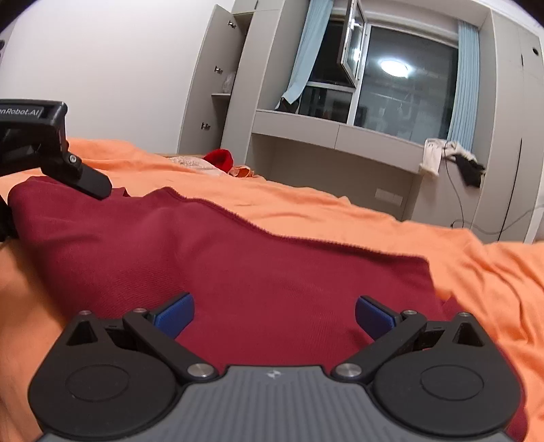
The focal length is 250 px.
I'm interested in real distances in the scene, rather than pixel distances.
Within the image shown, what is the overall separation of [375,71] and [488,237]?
202.7 centimetres

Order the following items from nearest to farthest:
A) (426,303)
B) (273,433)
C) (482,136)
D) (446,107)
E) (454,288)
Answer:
(273,433)
(426,303)
(454,288)
(482,136)
(446,107)

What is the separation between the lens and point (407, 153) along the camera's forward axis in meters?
1.526

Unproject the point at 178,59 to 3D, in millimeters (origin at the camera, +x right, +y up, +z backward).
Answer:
(-803, 1474, -1577)

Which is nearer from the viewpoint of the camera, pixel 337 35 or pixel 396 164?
pixel 396 164

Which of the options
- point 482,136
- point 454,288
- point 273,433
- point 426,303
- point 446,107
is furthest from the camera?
point 446,107

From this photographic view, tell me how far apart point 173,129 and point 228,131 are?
0.482m

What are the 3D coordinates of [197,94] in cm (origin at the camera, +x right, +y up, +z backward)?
(-70.5, 129.2, -191.9)

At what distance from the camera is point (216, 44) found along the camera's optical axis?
179.7 cm

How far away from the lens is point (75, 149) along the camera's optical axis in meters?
0.497

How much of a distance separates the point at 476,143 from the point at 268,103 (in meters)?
1.885

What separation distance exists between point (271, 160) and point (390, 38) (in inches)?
79.71

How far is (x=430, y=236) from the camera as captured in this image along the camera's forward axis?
52.2 cm

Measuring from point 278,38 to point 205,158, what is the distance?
4.759 ft

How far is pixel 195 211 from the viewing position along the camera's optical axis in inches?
12.33

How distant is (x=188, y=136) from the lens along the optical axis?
204.1cm

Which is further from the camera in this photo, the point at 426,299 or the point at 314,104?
the point at 314,104

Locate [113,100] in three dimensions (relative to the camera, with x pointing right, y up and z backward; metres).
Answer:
(-1.131, 0.963, -1.286)

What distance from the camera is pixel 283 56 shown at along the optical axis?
191.7 centimetres

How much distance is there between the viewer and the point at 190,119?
1985 millimetres

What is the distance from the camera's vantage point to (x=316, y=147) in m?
2.253

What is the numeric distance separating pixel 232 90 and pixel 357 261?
2172mm

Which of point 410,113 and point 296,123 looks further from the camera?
point 410,113
